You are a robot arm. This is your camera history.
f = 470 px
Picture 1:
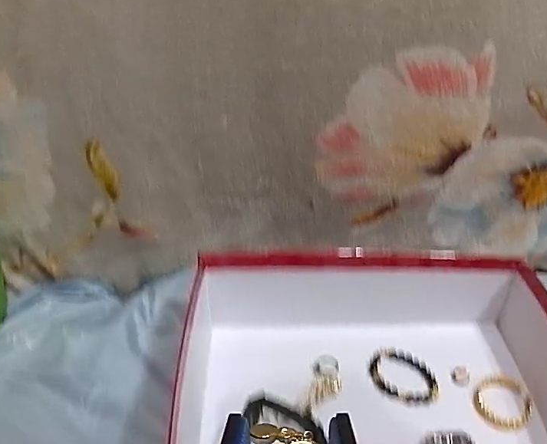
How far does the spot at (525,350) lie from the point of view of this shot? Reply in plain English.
Around 16.2 inches.

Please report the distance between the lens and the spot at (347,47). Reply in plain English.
Estimated at 15.9 inches.

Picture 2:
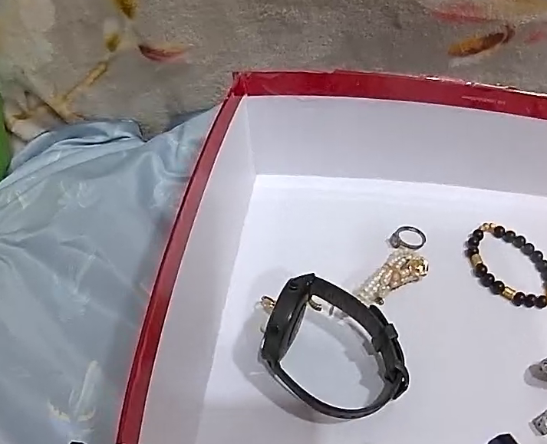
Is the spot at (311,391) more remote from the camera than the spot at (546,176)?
no

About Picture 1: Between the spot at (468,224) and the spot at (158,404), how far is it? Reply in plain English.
The distance is about 15.7 inches.

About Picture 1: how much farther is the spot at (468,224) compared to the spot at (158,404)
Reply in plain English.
By about 5.9 inches.

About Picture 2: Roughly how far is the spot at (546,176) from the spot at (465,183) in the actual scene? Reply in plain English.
Best guess: 2.6 inches.

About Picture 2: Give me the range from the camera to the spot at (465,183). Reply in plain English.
The depth is 13.2 inches.

